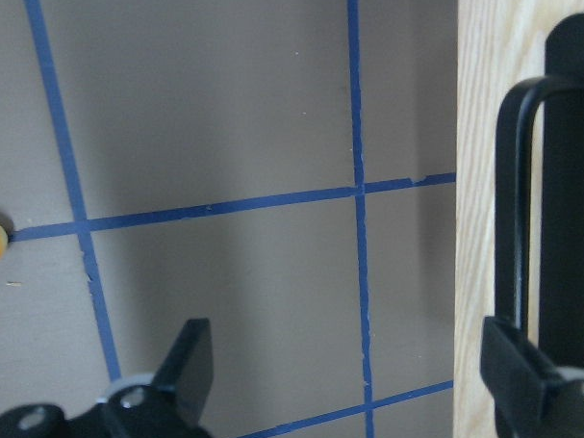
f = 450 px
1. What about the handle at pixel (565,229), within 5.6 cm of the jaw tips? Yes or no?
No.
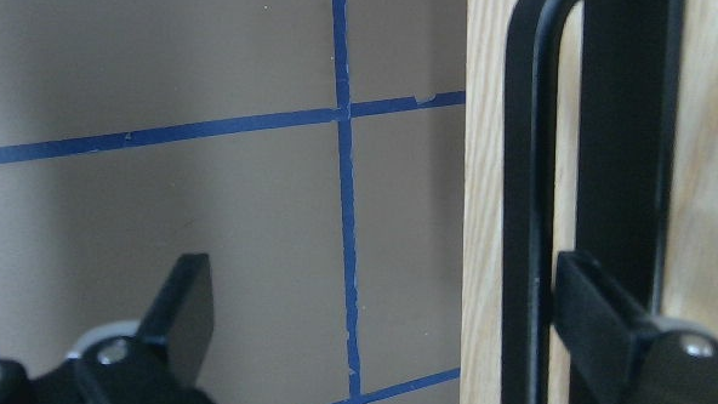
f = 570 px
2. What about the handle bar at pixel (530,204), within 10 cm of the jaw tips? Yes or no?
Yes.
